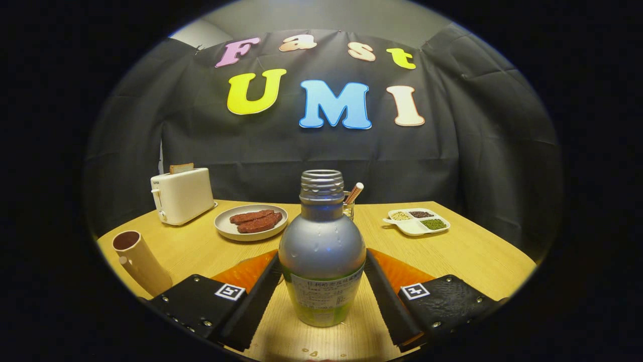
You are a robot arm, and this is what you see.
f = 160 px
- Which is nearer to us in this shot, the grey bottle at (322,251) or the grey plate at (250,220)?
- Between the grey bottle at (322,251) and the grey plate at (250,220), the one closer to the camera is the grey bottle.
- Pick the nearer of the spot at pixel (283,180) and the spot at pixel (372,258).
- The spot at pixel (283,180) and the spot at pixel (372,258) differ in depth, and the closer of them is the spot at pixel (372,258).
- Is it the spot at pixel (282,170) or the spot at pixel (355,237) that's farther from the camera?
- Of the spot at pixel (282,170) and the spot at pixel (355,237), the one farther from the camera is the spot at pixel (282,170).
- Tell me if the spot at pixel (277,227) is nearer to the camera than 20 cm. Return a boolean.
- False
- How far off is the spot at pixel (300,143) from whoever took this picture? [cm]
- By my estimate, the spot at pixel (300,143) is 68.1 cm from the camera.
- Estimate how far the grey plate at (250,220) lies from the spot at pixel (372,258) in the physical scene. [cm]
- distance from the spot at pixel (372,258) to the grey plate at (250,220) is roughly 35.0 cm
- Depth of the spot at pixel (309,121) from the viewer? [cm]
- Relative to the camera, the spot at pixel (309,121) sits at a depth of 67.0 cm.
